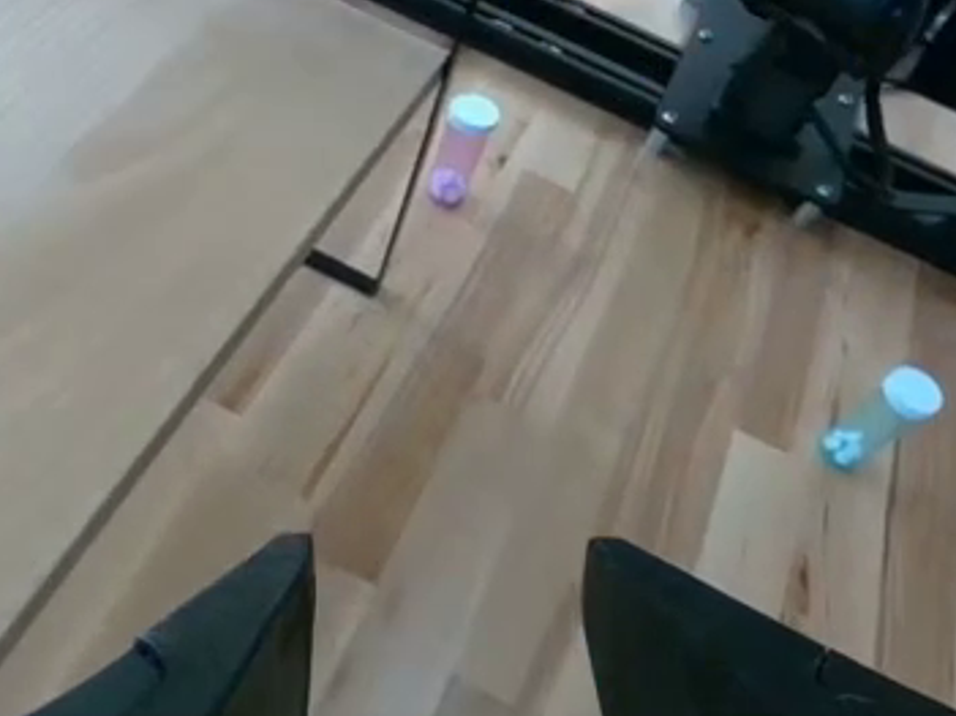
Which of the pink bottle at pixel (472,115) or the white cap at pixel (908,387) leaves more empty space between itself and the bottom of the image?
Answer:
the pink bottle
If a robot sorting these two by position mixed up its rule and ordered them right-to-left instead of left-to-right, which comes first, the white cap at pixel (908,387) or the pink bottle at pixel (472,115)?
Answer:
the white cap
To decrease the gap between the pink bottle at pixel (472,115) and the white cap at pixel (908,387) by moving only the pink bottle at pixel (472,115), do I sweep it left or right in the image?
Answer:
right
